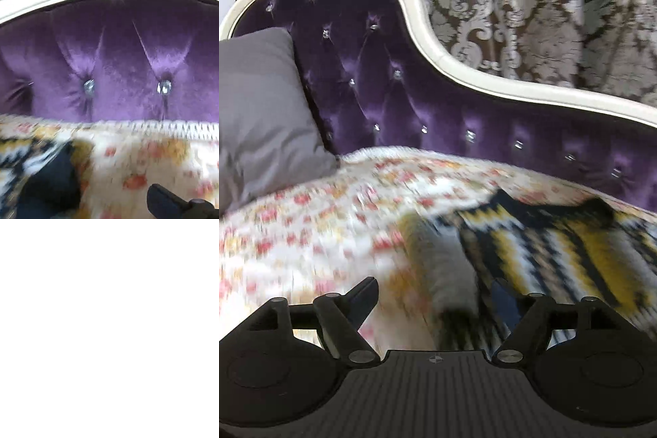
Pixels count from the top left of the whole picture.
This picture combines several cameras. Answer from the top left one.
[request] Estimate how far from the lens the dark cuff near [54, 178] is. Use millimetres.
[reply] Roughly 205mm
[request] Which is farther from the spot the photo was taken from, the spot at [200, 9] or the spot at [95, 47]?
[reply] The spot at [95, 47]
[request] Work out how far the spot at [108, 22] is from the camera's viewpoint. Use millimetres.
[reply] Roughly 246mm
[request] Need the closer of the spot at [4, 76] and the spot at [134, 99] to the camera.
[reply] The spot at [134, 99]
